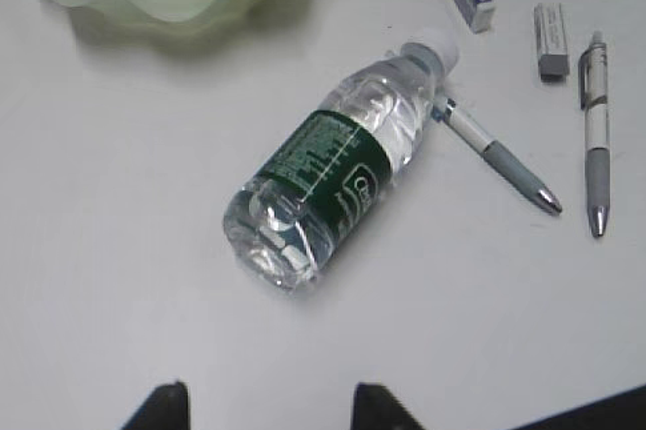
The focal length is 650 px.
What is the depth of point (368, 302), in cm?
35.4
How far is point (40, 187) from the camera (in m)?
0.399
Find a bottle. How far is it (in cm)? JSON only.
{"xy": [287, 220], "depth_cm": 32.1}
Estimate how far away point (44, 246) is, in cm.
38.0
